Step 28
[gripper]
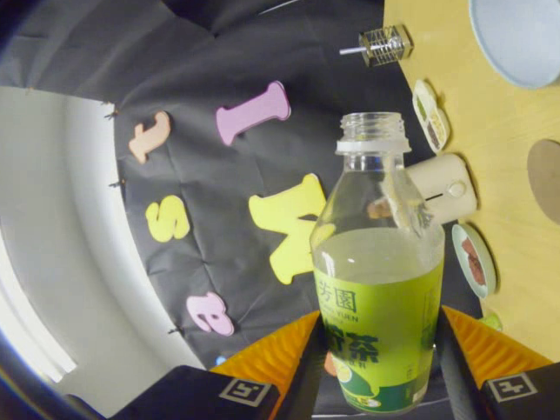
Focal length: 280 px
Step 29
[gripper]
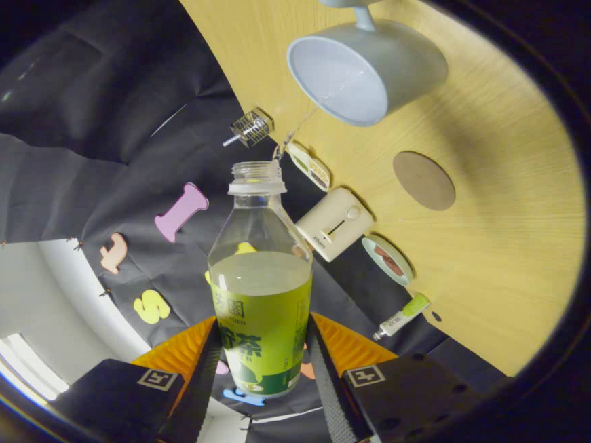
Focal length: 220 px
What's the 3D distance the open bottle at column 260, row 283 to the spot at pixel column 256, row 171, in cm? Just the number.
7
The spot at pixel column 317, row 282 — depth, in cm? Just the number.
83
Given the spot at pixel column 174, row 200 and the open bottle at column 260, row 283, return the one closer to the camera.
open bottle at column 260, row 283
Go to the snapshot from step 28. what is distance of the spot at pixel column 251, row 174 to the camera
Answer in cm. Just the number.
96
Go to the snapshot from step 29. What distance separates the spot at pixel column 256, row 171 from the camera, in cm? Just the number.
11
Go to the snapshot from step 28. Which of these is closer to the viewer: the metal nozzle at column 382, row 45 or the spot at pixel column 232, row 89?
metal nozzle at column 382, row 45
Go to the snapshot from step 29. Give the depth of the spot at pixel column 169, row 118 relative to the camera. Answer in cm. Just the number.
84
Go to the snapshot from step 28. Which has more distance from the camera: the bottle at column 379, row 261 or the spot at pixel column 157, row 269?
spot at pixel column 157, row 269
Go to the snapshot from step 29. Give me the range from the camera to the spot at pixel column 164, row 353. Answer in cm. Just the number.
7
